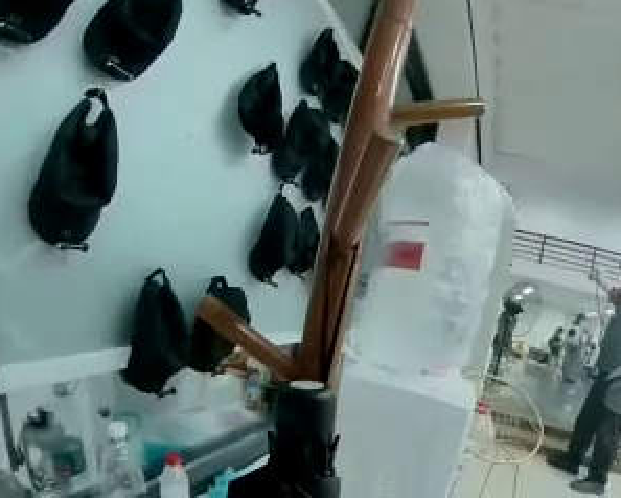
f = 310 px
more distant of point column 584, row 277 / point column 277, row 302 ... Point column 584, row 277.
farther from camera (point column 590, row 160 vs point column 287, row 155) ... Point column 590, row 160.
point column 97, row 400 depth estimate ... 0.72 m.
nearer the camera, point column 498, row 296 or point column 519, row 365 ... Point column 498, row 296.
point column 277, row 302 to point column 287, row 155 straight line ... 0.47 m.
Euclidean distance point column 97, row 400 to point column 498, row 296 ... 2.14 m.
